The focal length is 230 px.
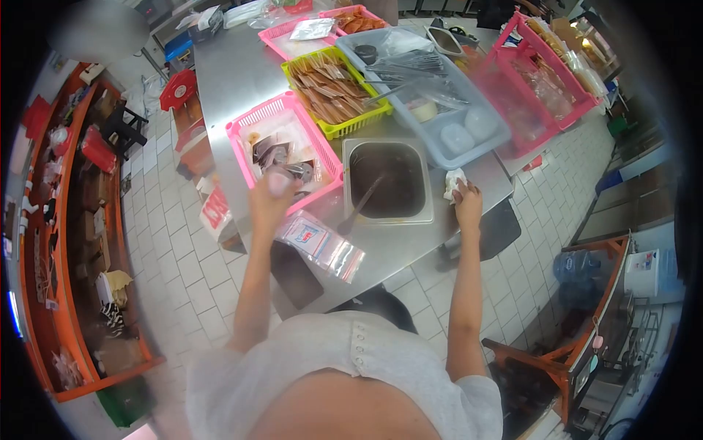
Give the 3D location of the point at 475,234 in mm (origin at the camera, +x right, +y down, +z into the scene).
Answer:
(268, 15, 420)

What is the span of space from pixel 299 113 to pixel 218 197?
43.2 centimetres

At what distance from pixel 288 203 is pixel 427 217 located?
243 millimetres

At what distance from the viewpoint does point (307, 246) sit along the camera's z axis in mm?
456

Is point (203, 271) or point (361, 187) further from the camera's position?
point (203, 271)

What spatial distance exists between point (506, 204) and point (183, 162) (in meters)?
1.387

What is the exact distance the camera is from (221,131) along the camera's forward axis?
51.3 centimetres

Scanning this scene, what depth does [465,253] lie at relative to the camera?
41.6cm

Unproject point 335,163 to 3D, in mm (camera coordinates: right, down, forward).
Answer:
(-27, -140, 479)

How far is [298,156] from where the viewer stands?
50.5 cm

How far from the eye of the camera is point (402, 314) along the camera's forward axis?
0.558 m

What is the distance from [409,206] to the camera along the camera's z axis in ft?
1.486

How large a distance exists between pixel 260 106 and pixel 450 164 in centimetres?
47.2

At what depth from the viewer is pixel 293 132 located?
0.520m

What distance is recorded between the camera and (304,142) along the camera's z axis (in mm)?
521

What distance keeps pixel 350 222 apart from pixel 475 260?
268 mm

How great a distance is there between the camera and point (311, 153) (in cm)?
51.2

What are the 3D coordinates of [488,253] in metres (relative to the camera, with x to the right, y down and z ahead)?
(0.612, 0.114, 0.836)

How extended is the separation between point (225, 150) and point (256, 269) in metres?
0.355
